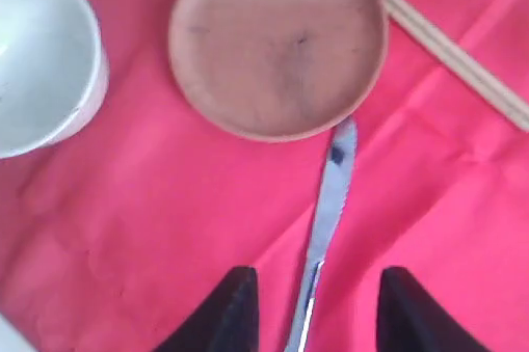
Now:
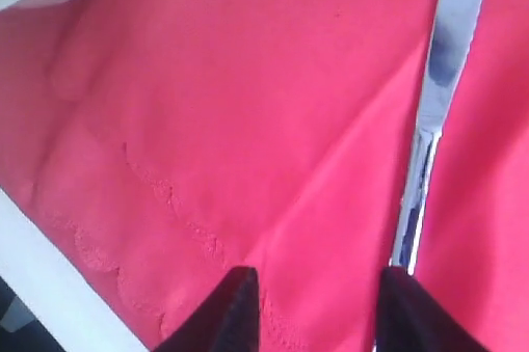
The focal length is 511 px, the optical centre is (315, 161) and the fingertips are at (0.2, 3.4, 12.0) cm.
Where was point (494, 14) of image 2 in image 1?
[355, 193]
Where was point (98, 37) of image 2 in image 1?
[70, 172]
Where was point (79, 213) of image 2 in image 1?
[41, 304]
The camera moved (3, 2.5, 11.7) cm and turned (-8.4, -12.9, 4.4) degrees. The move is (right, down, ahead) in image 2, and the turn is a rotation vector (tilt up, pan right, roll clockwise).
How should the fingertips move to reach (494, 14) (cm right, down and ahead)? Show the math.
Match in image 1: (355, 193)
Lens distortion: small
With the camera's turn undone = (355, 193) rotated by (8.4, 12.9, -4.4) degrees = (475, 110)
Parallax in y = 110 - 14 = 96 px
Pixels from centre = 110 - 161 = -51 px
Depth = (focal length * move down - pixels from centre * move ahead) / parallax = (511 * 2.5 - (-51) * 11.7) / 96 = (1277.5 - (-596.7)) / 96 = 1874.2 / 96 = 19.5 cm
Right of the camera = (x - centre x) * depth / focal length = (494 - 315) * 19.5 / 511 = 6.8 cm
Down from the camera = (y - centre y) * depth / focal length = (14 - 161) * 19.5 / 511 = -5.6 cm
Offset = (right, down, depth) - fingertips = (6.8, -5.6, 19.5) - (0.2, 3.4, 12.0) = (6.6, -9.0, 7.5) cm
Would the fingertips close on that exact spot? no
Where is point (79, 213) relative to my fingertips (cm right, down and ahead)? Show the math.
Match in image 1: (41, 304)
Lens distortion: small
With the camera's turn undone = (41, 304) rotated by (8.4, 12.9, -4.4) degrees = (188, 231)
Parallax in x = 188 - 79 = 109 px
Pixels from centre = 188 - 315 = -127 px
Depth = (focal length * move right - pixels from centre * move ahead) / parallax = (511 * 3 - (-127) * 11.7) / 109 = (1533 - (-1485.9)) / 109 = 3018.9 / 109 = 27.7 cm
Right of the camera = (x - centre x) * depth / focal length = (79 - 315) * 27.7 / 511 = -12.8 cm
Down from the camera = (y - centre y) * depth / focal length = (213 - 161) * 27.7 / 511 = 2.8 cm
Offset = (right, down, depth) - fingertips = (-12.8, 2.8, 27.7) - (0.2, 3.4, 12.0) = (-13.0, -0.6, 15.7) cm
Would the fingertips close on that exact spot? no
